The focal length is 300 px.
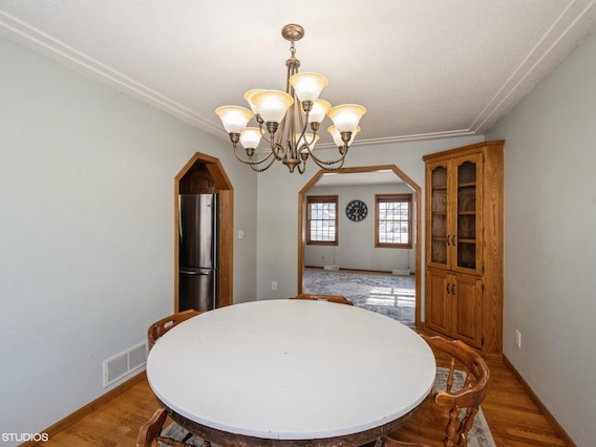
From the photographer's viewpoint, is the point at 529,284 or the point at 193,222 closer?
the point at 529,284

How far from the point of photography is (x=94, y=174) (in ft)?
7.06

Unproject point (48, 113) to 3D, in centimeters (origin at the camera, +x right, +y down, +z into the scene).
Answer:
(-155, -68, 188)

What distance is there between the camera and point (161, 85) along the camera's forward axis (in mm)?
2270

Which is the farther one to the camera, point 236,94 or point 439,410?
point 236,94

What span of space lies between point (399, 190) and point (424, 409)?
274 inches

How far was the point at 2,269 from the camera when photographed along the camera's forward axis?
1653 millimetres

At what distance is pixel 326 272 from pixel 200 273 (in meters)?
4.79

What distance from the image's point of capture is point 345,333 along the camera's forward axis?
1.54m

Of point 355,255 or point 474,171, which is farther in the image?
point 355,255

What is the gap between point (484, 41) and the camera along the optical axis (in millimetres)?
1721

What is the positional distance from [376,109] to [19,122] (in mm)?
2562

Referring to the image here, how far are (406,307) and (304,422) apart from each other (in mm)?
4224

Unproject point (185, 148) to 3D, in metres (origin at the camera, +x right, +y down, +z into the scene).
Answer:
(-1.14, -0.76, 3.07)

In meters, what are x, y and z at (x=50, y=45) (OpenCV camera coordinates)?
(-1.43, -1.03, 1.75)

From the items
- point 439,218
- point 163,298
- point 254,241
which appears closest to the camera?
point 163,298

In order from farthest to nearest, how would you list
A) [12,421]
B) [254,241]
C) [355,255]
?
[355,255] > [254,241] > [12,421]

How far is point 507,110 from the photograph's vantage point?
9.05 ft

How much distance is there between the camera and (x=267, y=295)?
4.41 metres

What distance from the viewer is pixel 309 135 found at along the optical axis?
1922mm

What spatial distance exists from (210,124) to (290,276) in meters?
2.26

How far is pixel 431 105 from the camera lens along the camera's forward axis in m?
2.67

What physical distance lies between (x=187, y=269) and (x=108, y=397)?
5.61ft
